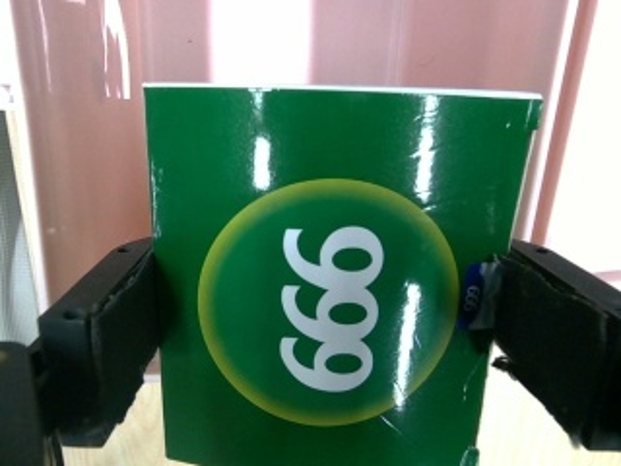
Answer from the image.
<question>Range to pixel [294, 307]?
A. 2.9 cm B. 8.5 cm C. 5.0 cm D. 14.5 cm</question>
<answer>B</answer>
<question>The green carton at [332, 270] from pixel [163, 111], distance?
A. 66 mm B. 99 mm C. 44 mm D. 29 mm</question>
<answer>C</answer>
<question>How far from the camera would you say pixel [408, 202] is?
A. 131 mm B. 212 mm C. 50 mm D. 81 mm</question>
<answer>D</answer>
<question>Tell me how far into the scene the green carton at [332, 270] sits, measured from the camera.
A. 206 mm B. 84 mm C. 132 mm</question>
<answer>B</answer>
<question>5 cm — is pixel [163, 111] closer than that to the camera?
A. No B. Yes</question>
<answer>A</answer>
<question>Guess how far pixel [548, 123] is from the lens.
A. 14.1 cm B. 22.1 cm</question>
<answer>A</answer>
